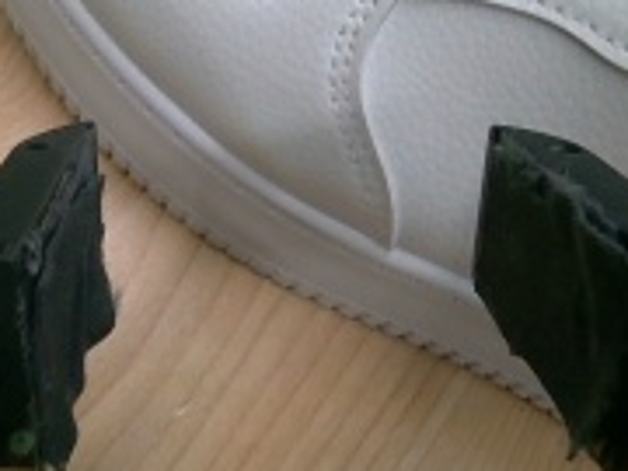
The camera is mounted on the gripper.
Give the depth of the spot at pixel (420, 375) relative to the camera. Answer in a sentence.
The spot at pixel (420, 375) lies at roughly 6.6 inches from the camera.
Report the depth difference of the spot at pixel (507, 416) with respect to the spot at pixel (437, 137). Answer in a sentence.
The spot at pixel (507, 416) sits deeper in the scene than the spot at pixel (437, 137), by 1.7 inches.
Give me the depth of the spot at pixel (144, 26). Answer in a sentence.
The distance from the camera to the spot at pixel (144, 26) comes out to 5.2 inches.
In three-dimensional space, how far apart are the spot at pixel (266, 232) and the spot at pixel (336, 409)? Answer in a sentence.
The estimated distance from the spot at pixel (336, 409) to the spot at pixel (266, 232) is 1.6 inches.
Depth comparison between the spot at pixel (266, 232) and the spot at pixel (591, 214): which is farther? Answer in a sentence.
Checking the spot at pixel (266, 232) against the spot at pixel (591, 214), the farther from the camera turns out to be the spot at pixel (266, 232).
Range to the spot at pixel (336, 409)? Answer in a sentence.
The distance from the camera to the spot at pixel (336, 409) is 6.3 inches.
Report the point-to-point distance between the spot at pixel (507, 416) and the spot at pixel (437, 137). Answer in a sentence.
Between the spot at pixel (507, 416) and the spot at pixel (437, 137), the distance is 2.9 inches.
